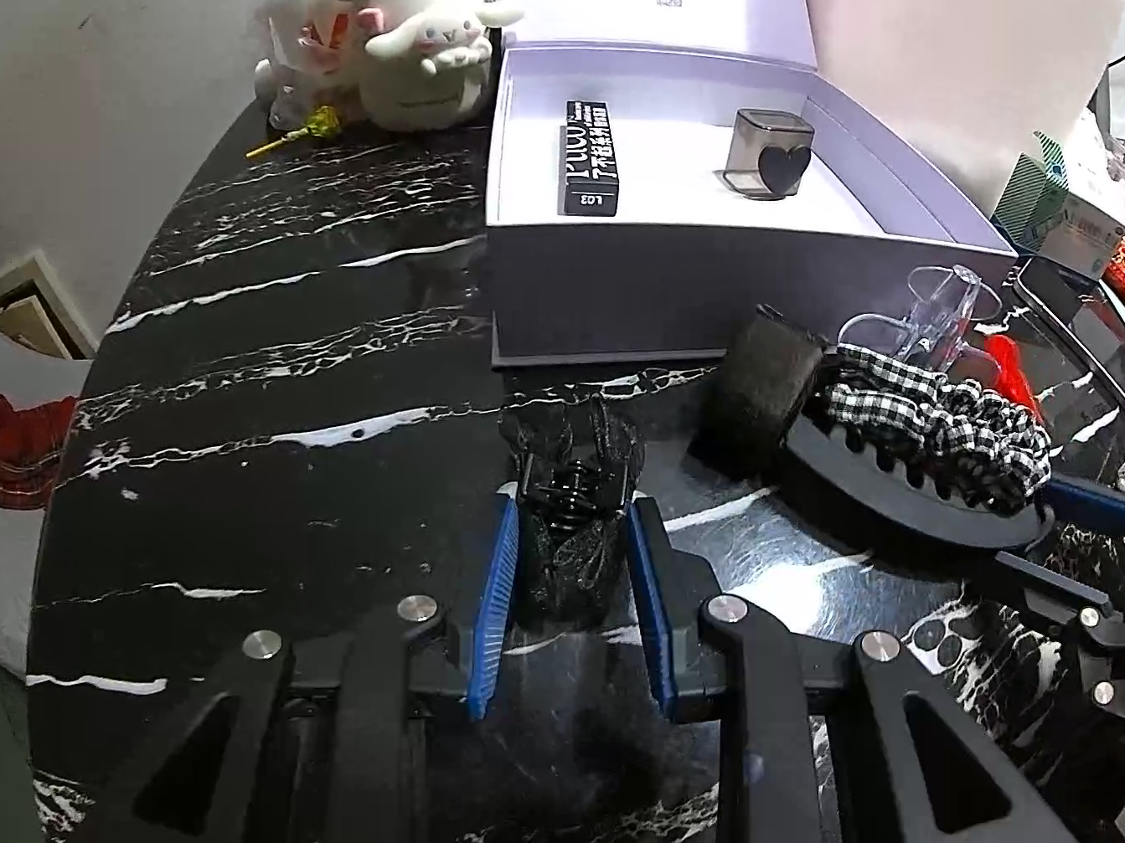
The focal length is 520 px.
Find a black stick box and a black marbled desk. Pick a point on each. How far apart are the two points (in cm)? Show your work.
Black stick box: at (590, 168), depth ≈ 23.5 cm
Black marbled desk: at (251, 348), depth ≈ 18.8 cm
Offset in the image plane ≈ 17.0 cm
Depth offset = 23.5 - 18.8 = 4.7 cm
Straight-line distance = √(offset in the image plane² + depth offset²) = √(17.0² + 4.7²) = 17.6 cm
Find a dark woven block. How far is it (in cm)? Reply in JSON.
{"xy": [766, 386], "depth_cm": 13.8}
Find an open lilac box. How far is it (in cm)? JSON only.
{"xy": [737, 281], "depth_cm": 16.0}
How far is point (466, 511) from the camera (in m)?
0.147
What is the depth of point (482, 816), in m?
0.090
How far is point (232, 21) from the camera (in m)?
0.368
